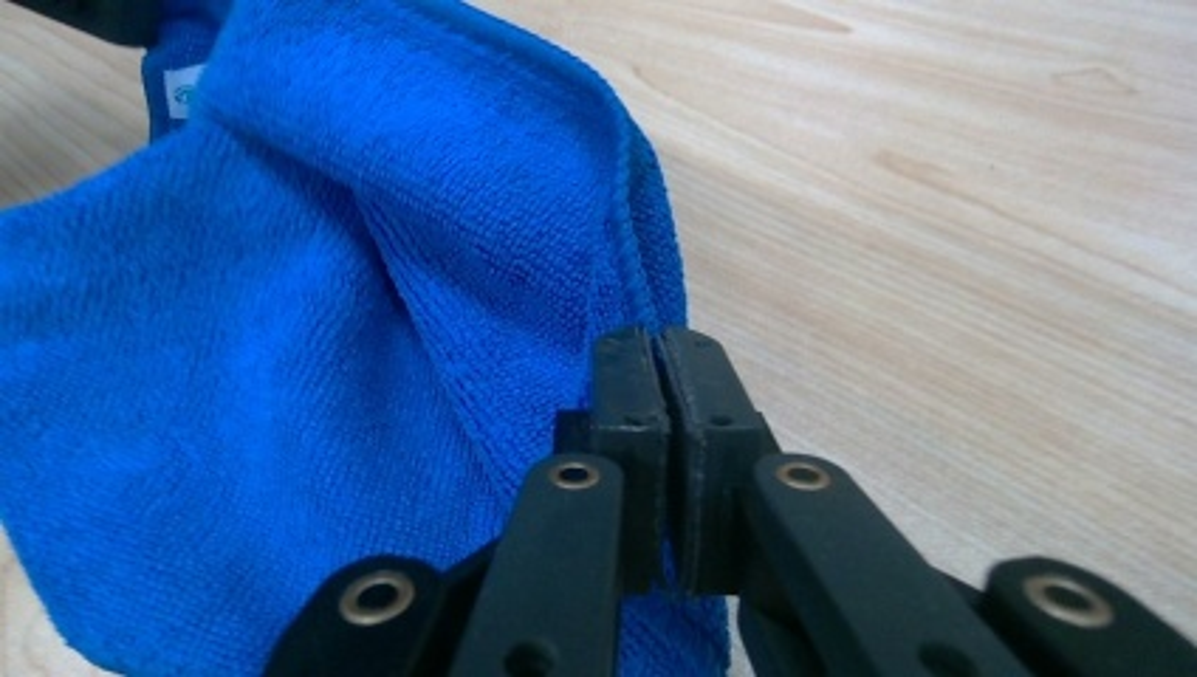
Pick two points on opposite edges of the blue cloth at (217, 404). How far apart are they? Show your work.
Real size ≈ 16.5 cm
Edge pixels: (45, 603), (535, 37)
Size in pixels = √((535 - 45)² + (603 - 37)²) = 749 px
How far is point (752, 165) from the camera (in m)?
0.18
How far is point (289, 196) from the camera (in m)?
0.17
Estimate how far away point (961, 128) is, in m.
0.18
